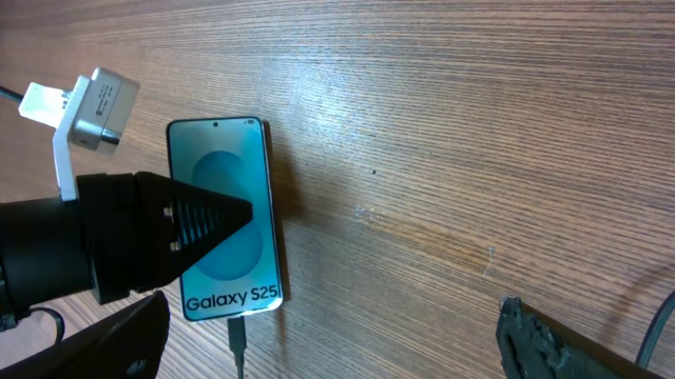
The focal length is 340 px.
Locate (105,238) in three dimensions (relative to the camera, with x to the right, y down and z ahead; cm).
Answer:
(-11.8, 2.6, 17.5)

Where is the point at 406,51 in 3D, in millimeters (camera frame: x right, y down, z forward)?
(45, -86, 212)

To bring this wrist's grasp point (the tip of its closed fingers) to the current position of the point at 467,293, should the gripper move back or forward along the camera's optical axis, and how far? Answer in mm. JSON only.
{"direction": "forward", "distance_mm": 100}

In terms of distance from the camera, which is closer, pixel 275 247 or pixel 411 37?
pixel 411 37

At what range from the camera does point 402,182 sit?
0.698 feet

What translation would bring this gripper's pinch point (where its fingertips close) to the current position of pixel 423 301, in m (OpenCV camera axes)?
(0.054, 0.034, 0.112)

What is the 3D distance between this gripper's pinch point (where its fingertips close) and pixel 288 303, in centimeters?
16.8

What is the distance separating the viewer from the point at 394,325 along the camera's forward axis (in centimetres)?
21.4

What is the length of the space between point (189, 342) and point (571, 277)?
0.967 feet

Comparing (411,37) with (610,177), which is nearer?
(610,177)

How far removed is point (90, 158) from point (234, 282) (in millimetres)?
261

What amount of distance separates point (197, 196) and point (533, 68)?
0.668ft

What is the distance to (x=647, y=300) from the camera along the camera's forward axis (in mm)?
159

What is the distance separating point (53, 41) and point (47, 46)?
0.042 feet

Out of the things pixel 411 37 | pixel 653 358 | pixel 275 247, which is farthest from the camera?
pixel 275 247

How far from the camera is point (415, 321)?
208mm

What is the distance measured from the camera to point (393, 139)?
0.216m

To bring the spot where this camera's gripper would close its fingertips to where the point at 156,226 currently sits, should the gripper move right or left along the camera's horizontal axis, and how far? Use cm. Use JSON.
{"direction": "left", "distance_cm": 9.9}

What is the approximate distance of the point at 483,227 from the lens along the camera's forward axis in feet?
0.627

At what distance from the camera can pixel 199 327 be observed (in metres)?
0.295

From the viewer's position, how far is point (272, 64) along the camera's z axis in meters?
0.260

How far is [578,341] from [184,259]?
0.623 ft

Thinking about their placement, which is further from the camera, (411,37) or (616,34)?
(411,37)

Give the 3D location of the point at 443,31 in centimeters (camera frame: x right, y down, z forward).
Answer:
(6.5, -9.4, 20.2)

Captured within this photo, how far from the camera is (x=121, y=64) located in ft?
1.148

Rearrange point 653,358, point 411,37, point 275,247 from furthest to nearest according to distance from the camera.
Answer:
point 275,247, point 411,37, point 653,358

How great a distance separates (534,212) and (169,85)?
1.019ft
